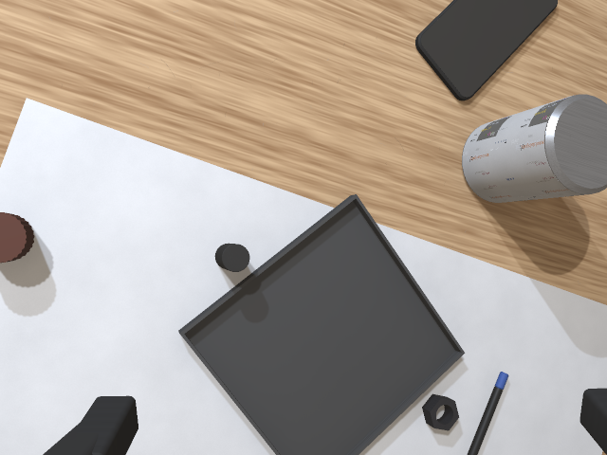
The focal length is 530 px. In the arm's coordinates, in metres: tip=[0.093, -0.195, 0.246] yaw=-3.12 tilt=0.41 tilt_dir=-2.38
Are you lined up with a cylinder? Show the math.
Cylinder: at (232, 257)
Spot straight below the gripper: (195, 283)
Error right in the picture: about 0.023 m
Error up in the picture: about 0.020 m
Picture right, in the arm's axes = (cos(yaw), sin(yaw)) = (cos(-3.12), sin(-3.12)) = (-1.000, -0.022)
Picture up, in the arm's axes = (-sin(yaw), cos(yaw)) = (0.022, -1.000)
Move = error right * picture right + error up * picture up = 0.023 * (-1.000, -0.022) + 0.020 * (0.022, -1.000) = (-0.023, -0.021) m
Target = tip + move = (0.093, -0.195) + (-0.023, -0.021) = (0.070, -0.216) m
Length of the move = sqrt((-0.023)^2 + (-0.021)^2) = 0.031 m
Lined up (within 0.02 m)? 0.031 >= 0.02, so no
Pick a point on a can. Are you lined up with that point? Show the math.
Can: at (540, 153)
Spot straight below the gripper: (195, 283)
Error right in the picture: about 0.237 m
Error up in the picture: about 0.092 m
Picture right, in the arm's axes = (cos(yaw), sin(yaw)) = (cos(-3.12), sin(-3.12)) = (-1.000, -0.022)
Picture up, in the arm's axes = (-sin(yaw), cos(yaw)) = (0.022, -1.000)
Move = error right * picture right + error up * picture up = 0.237 * (-1.000, -0.022) + 0.092 * (0.022, -1.000) = (-0.235, -0.097) m
Target = tip + move = (0.093, -0.195) + (-0.235, -0.097) = (-0.142, -0.292) m
Length of the move = sqrt((-0.235)^2 + (-0.097)^2) = 0.254 m
Lined up (within 0.02 m)? 0.254 >= 0.02, so no
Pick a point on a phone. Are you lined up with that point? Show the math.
Phone: at (478, 39)
Spot straight below the gripper: (195, 283)
Error right in the picture: about 0.255 m
Error up in the picture: about 0.210 m
Picture right, in the arm's axes = (cos(yaw), sin(yaw)) = (cos(-3.12), sin(-3.12)) = (-1.000, -0.022)
Picture up, in the arm's axes = (-sin(yaw), cos(yaw)) = (0.022, -1.000)
Move = error right * picture right + error up * picture up = 0.255 * (-1.000, -0.022) + 0.210 * (0.022, -1.000) = (-0.250, -0.216) m
Target = tip + move = (0.093, -0.195) + (-0.250, -0.216) = (-0.157, -0.411) m
Length of the move = sqrt((-0.250)^2 + (-0.216)^2) = 0.330 m
Lined up (within 0.02 m)? 0.330 >= 0.02, so no
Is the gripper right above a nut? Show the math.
Nut: at (446, 417)
Spot straight below the gripper: (195, 283)
Error right in the picture: about 0.213 m
Error up in the picture: about -0.126 m
Picture right, in the arm's axes = (cos(yaw), sin(yaw)) = (cos(-3.12), sin(-3.12)) = (-1.000, -0.022)
Picture up, in the arm's axes = (-sin(yaw), cos(yaw)) = (0.022, -1.000)
Move = error right * picture right + error up * picture up = 0.213 * (-1.000, -0.022) + (-0.126) * (0.022, -1.000) = (-0.216, 0.121) m
Target = tip + move = (0.093, -0.195) + (-0.216, 0.121) = (-0.123, -0.074) m
Length of the move = sqrt((-0.216)^2 + 0.121^2) = 0.248 m
Lined up (within 0.02 m)? 0.248 >= 0.02, so no
